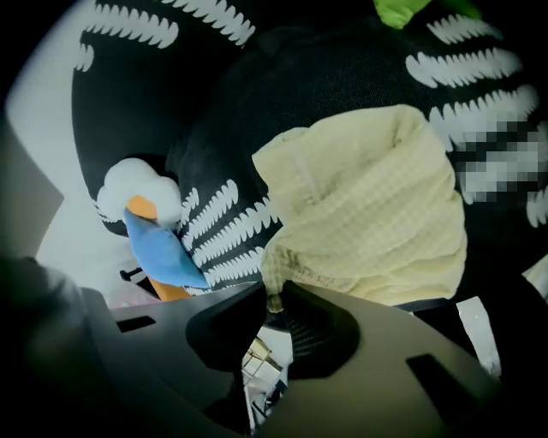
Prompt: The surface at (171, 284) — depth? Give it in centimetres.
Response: I'd estimate 32.6 centimetres.

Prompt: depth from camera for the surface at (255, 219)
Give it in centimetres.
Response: 21.5 centimetres or so.

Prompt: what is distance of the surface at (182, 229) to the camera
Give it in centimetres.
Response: 33.0 centimetres, roughly.

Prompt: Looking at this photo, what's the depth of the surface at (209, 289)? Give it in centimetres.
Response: Maybe 39.8 centimetres.

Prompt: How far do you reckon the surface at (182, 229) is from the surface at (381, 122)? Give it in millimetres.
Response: The distance is about 473 millimetres.

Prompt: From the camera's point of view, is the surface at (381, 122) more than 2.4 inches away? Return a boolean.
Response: True

